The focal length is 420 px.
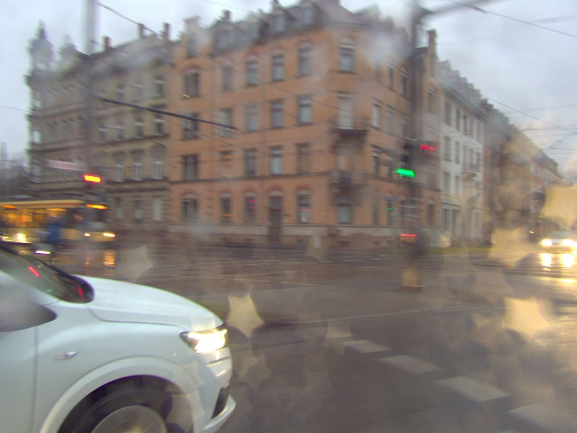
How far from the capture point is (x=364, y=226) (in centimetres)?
3048

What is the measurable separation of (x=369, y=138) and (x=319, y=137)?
401 cm

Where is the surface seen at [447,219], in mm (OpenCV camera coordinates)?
(16603, 345, 44286)

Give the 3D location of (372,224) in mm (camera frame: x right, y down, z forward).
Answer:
(6269, 582, 31460)

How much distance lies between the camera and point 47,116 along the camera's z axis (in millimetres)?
46319

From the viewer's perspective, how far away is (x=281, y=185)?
103ft

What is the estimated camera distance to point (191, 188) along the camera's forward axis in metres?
35.3

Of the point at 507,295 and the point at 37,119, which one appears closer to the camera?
the point at 507,295

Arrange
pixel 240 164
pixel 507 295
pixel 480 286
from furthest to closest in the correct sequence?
pixel 240 164 → pixel 480 286 → pixel 507 295

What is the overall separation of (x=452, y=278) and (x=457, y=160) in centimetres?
3935

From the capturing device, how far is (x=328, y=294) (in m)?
8.07

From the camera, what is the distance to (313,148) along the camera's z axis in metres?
29.7

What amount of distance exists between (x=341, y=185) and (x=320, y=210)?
2270 mm

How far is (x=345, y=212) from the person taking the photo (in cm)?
3027

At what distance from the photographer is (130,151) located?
39302 mm

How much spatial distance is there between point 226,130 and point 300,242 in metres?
12.6

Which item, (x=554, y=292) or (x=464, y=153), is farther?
(x=464, y=153)

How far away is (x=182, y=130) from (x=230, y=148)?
576cm

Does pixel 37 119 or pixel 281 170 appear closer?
pixel 281 170

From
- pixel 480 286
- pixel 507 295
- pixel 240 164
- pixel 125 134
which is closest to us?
pixel 507 295

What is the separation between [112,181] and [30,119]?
49.3ft

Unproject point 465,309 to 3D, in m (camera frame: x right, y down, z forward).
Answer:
(3.01, 1.52, 7.16)

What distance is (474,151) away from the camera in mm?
52363
